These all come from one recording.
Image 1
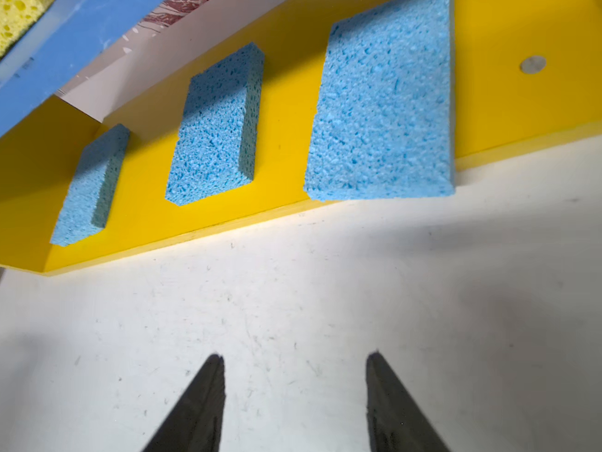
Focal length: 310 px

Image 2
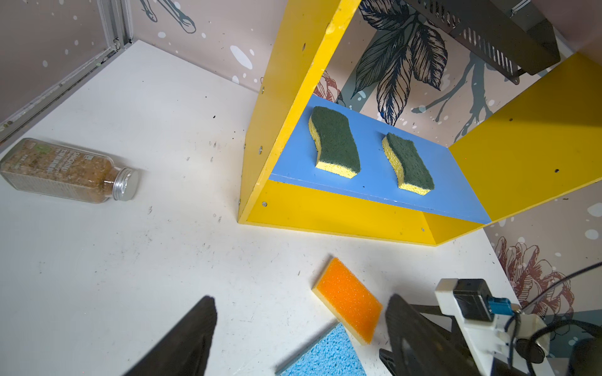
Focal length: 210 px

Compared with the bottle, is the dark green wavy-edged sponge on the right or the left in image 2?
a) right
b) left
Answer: a)
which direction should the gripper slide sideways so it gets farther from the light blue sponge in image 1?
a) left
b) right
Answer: b)
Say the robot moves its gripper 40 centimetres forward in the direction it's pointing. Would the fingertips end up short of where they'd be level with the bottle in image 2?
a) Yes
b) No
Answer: b)
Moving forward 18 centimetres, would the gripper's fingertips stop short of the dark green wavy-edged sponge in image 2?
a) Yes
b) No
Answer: a)
